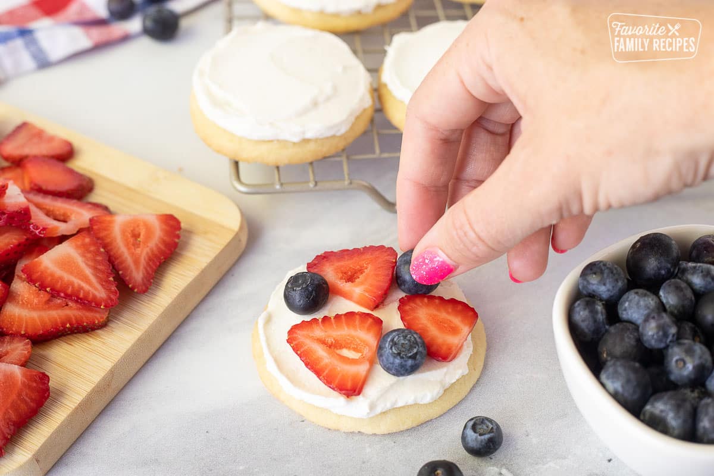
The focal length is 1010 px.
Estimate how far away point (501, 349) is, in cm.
35.2
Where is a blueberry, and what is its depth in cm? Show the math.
Position in the image: (627, 383)
Endpoints: (607, 360), (644, 405)
Size in pixels = sqrt((644 - 607)**2 + (405 - 360)**2) = 58 px
Actual size ~ 1.7 cm
Distance = focal length * actual size / size in pixels = 1010 * 1.7 / 58 = 29.6 cm
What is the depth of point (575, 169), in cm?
27.0
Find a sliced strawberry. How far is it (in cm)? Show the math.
Position in the image: (338, 348)
Endpoints: (288, 339), (373, 355)
Size in pixels = sqrt((373 - 288)**2 + (355 - 339)**2) = 86 px
Actual size ~ 2.8 cm
Distance = focal length * actual size / size in pixels = 1010 * 2.8 / 86 = 32.9 cm
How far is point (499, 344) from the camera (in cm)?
35.4
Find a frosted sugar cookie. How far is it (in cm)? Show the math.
Position in the image: (279, 95)
Endpoints: (190, 95), (370, 95)
Size in pixels = 370 - 190 = 180 px
Actual size ~ 7.2 cm
Distance = focal length * actual size / size in pixels = 1010 * 7.2 / 180 = 40.4 cm
